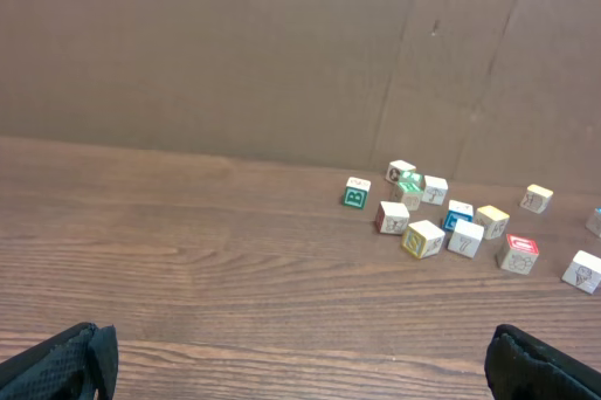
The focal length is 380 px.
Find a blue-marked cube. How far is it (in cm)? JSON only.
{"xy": [461, 209], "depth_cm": 48.3}
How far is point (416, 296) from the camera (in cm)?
37.5
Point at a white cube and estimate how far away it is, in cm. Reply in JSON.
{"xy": [587, 269], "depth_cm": 40.4}
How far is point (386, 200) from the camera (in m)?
0.551
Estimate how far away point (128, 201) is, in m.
0.467
